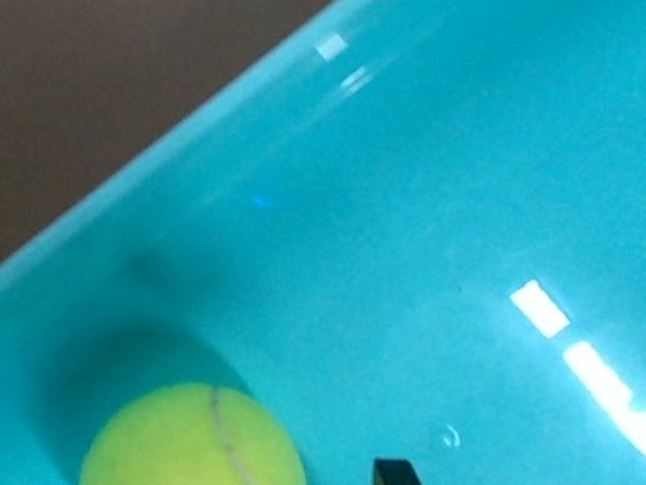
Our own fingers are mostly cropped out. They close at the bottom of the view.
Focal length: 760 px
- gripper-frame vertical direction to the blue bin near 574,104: up
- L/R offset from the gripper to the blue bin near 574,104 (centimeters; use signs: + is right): +12
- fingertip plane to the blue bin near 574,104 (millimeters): 79
